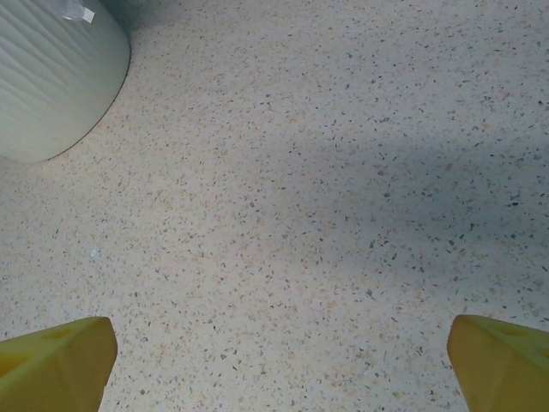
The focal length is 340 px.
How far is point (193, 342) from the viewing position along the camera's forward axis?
24.5 cm

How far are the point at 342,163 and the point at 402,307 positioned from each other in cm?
10.9

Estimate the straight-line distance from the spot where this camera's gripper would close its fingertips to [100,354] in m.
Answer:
0.048

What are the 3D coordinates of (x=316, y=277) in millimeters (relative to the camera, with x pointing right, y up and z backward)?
(27, -46, -229)

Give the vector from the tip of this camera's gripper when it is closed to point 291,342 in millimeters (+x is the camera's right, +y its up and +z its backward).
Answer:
(9, -53, -127)

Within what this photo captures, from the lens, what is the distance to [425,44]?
26.2 cm

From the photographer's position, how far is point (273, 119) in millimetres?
291

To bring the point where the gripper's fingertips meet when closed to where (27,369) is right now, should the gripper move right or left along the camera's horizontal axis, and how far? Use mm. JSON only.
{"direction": "left", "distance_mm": 49}

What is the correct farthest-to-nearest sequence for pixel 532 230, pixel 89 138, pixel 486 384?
pixel 89 138, pixel 532 230, pixel 486 384

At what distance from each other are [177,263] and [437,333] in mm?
195

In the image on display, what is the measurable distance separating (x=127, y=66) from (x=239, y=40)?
5.75 inches

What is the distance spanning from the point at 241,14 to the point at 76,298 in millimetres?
329

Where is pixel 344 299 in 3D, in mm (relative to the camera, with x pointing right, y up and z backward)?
(44, -58, -217)

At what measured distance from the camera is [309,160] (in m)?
0.264

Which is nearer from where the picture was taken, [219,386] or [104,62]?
[219,386]

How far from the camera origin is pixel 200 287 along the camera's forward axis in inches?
10.20

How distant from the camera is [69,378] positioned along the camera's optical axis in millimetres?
74

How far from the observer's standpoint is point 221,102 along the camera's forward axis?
0.322 meters

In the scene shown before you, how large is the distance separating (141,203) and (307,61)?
201 millimetres

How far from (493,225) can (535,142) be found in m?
0.061

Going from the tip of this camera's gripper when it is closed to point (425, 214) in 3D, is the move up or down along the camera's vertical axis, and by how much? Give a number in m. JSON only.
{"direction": "up", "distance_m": 0.032}

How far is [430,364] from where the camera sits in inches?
7.38

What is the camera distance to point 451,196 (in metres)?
0.215

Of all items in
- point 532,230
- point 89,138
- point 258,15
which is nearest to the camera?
point 532,230

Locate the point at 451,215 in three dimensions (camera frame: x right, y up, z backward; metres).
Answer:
(0.111, -0.003, -0.211)

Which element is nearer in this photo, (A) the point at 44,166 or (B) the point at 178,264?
(B) the point at 178,264

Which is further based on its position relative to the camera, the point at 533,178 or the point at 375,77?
the point at 375,77
